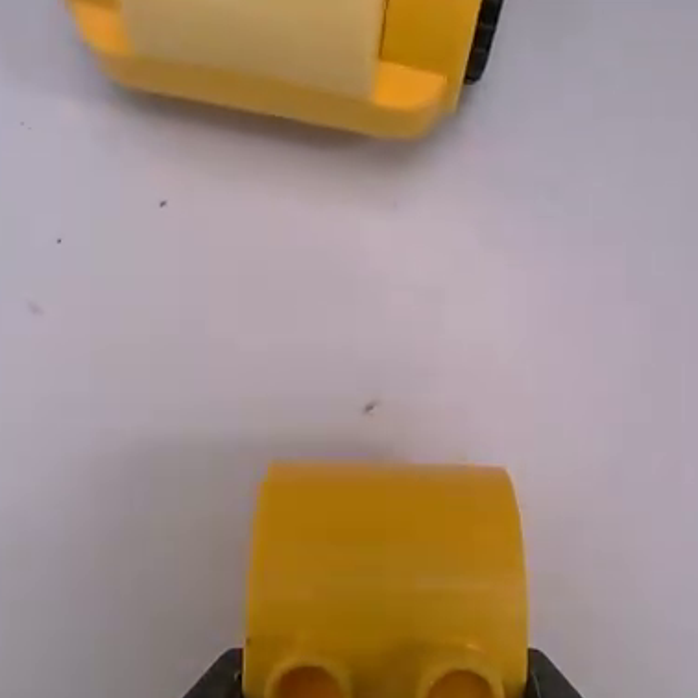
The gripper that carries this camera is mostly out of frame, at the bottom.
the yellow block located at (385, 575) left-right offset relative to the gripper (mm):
right 1
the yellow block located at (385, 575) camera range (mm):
82
